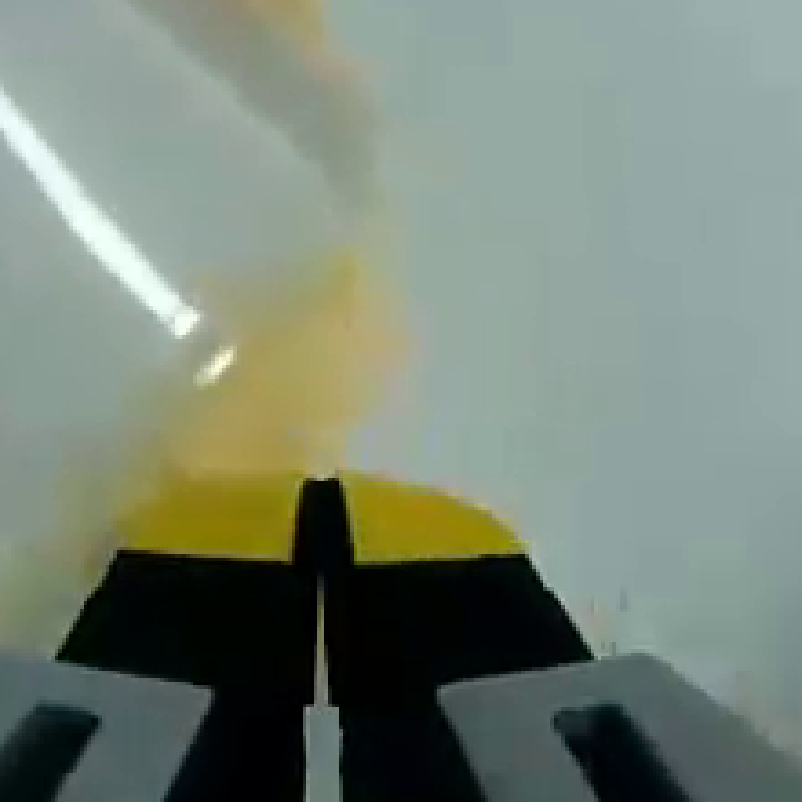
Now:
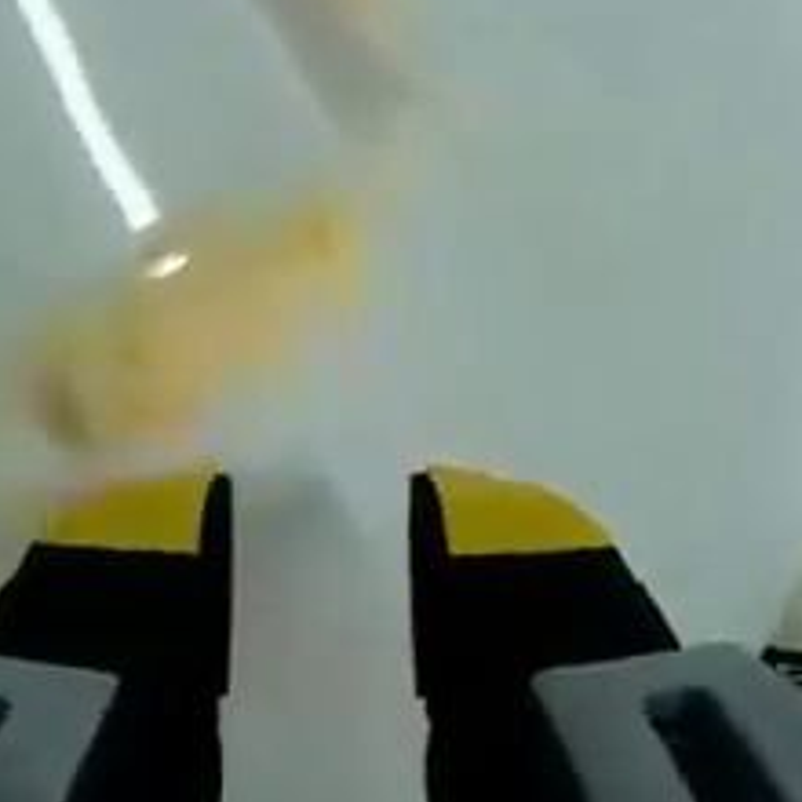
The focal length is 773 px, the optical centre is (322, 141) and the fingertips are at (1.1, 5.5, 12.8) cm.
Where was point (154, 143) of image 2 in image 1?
[170, 238]
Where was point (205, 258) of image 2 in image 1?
[249, 350]
